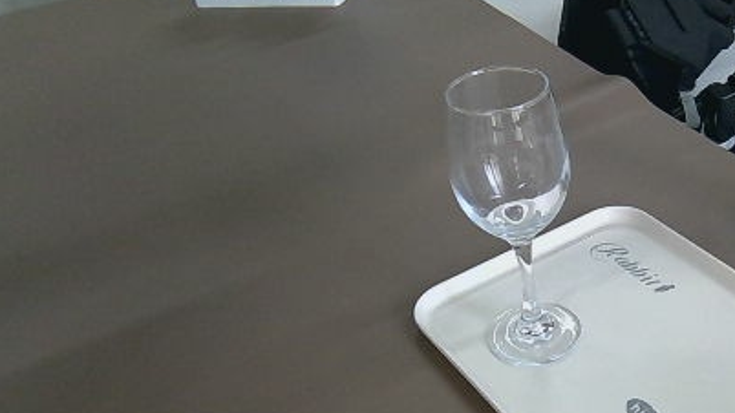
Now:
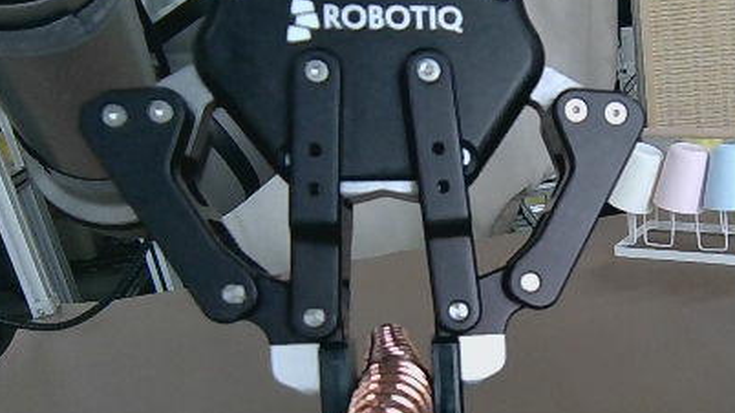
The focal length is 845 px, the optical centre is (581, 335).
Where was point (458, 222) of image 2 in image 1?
moved
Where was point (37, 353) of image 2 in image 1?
out of view
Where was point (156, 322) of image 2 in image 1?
out of view
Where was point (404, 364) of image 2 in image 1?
out of view
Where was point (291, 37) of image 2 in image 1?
out of view
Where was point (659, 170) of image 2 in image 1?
out of view
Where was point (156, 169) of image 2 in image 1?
out of view
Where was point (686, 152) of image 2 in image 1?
out of view
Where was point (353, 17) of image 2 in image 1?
out of view
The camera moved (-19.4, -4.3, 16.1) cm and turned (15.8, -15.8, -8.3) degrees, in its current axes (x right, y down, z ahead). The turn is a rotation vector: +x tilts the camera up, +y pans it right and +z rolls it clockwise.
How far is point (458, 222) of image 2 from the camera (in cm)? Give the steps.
Same point in image 1: it moved, so can't triangulate
Depth ≈ 20.5 cm
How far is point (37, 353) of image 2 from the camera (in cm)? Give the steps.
Same point in image 1: out of view, so can't triangulate
Depth ≈ 115.3 cm
